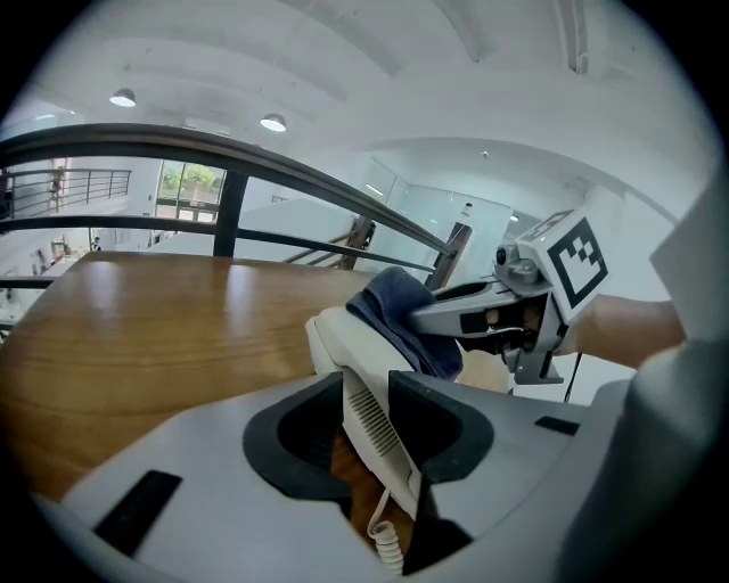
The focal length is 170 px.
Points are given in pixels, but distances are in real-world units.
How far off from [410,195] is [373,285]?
5.868m

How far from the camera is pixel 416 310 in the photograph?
0.170 metres

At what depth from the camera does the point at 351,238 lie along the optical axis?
286.4 cm

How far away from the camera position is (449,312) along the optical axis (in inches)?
5.70

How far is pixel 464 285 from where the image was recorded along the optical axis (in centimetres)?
19.3

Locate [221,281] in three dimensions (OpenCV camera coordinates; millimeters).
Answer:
(-300, -21, 291)

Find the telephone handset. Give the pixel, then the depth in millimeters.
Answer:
[341,346], 135 millimeters

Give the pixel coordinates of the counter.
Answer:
(147,330)

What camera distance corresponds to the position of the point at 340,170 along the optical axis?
3.821 meters

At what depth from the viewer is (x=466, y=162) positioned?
348.4cm

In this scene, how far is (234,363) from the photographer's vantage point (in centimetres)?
16.7

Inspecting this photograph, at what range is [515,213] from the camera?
10.891ft

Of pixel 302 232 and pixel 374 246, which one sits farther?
pixel 374 246

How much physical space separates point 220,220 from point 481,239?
16.294ft

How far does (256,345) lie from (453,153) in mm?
5570

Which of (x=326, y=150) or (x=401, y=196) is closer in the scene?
(x=326, y=150)

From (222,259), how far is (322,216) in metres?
2.396

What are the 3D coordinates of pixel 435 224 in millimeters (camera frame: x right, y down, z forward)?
(1937, -1930, 4559)

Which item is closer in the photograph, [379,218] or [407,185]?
[379,218]
